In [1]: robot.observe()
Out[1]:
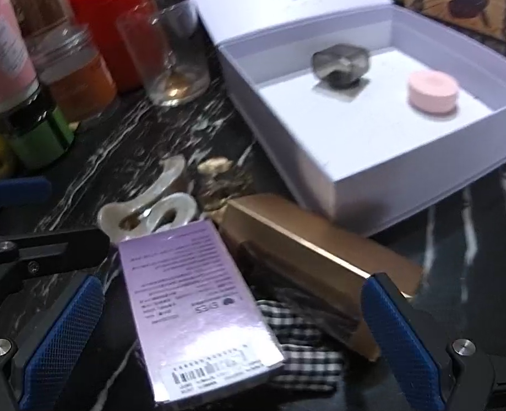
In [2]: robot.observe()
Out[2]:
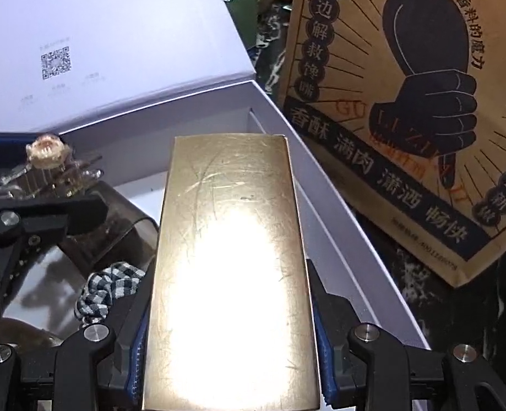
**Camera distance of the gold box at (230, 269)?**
Looks like 95 mm.

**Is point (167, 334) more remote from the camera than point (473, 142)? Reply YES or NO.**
NO

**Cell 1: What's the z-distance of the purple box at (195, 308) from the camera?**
133 mm from the camera.

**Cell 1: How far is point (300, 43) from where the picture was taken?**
It's roughly 329 mm from the lens.

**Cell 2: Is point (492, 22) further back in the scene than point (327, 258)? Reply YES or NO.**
NO

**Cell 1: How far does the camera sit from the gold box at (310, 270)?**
Maybe 143 mm.

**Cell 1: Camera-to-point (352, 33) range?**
Point (352, 33) sits about 337 mm away.

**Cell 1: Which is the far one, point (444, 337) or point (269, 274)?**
point (269, 274)

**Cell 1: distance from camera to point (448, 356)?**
Somewhere near 70 mm.

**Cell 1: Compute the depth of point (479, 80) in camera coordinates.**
Depth: 256 mm.

